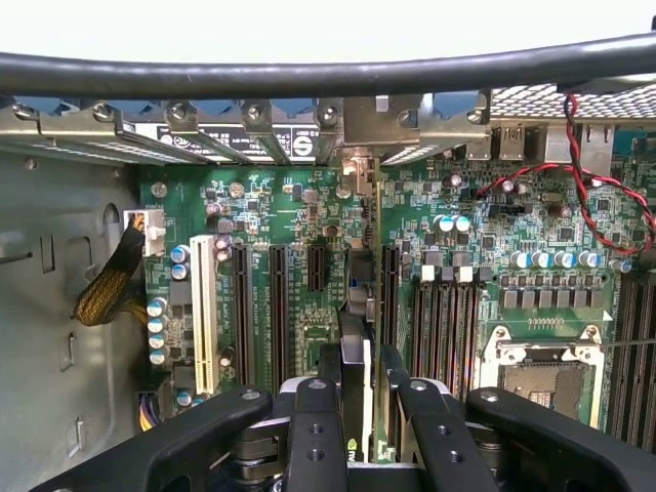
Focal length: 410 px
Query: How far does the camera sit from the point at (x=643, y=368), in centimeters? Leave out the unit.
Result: 24.2
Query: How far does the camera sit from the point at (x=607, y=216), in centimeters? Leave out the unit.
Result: 23.0
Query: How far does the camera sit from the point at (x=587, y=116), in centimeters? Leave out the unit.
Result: 18.1
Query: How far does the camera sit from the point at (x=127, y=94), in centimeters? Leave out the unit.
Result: 6.9
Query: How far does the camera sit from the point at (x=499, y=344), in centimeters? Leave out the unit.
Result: 23.4
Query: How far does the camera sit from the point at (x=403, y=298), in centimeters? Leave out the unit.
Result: 23.0
